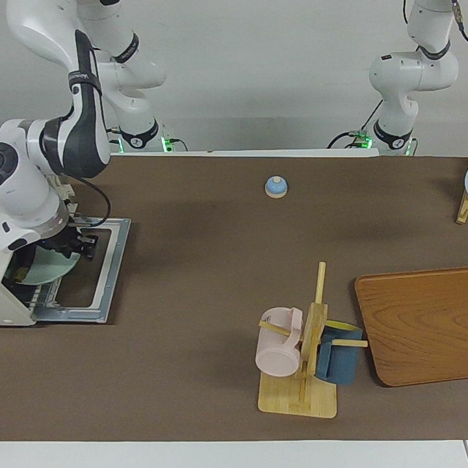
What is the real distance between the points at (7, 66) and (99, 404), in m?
1.481
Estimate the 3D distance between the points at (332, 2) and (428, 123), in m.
0.787
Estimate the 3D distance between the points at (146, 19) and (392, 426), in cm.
154.7
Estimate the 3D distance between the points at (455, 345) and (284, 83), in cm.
129.5
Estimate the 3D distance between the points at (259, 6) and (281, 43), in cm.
16.7
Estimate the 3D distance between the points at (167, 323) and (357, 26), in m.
1.328
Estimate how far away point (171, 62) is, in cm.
163.6
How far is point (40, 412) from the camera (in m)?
0.807
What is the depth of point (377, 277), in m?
0.991
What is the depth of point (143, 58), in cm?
106.9
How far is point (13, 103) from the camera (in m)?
1.764
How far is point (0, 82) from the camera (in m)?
1.675
